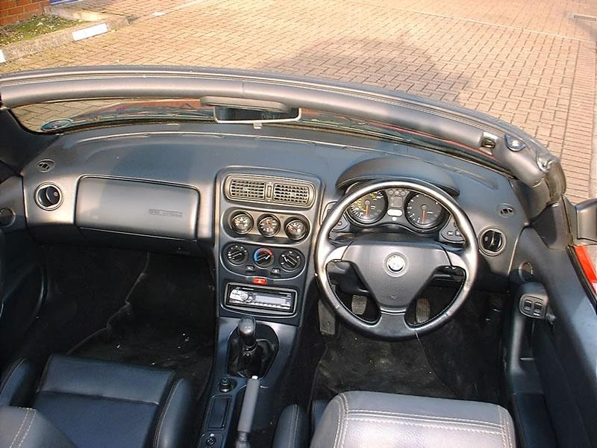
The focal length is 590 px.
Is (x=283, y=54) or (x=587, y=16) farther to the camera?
(x=587, y=16)

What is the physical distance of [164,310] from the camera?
367cm

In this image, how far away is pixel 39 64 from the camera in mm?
7754

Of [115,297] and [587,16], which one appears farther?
[587,16]

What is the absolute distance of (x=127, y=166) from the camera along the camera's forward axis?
2959mm

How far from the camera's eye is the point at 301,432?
7.02 ft

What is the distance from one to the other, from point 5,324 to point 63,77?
1300 mm

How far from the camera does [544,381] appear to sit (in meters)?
2.44

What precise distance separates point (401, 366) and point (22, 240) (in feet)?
7.20

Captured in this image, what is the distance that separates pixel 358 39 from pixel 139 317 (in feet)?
24.2

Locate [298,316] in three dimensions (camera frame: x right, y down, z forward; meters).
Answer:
(0.00, 0.48, 3.05)

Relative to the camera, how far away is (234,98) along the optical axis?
2.10m

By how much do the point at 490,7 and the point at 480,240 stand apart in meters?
12.5

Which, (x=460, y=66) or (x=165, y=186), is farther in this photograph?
(x=460, y=66)

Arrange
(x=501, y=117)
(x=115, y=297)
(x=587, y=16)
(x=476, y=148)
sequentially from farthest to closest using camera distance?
(x=587, y=16) → (x=501, y=117) → (x=115, y=297) → (x=476, y=148)

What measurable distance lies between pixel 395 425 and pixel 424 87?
22.8ft

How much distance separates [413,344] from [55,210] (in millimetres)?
2131

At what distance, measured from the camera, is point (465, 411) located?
150 cm

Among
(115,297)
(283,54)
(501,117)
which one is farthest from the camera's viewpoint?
(283,54)

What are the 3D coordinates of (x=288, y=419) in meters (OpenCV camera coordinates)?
(-0.04, 0.72, 2.17)

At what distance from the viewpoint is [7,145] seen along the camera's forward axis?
2.83 m

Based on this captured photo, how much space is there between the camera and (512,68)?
9.17 m

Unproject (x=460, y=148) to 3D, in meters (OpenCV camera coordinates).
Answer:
(0.75, -0.35, 2.74)
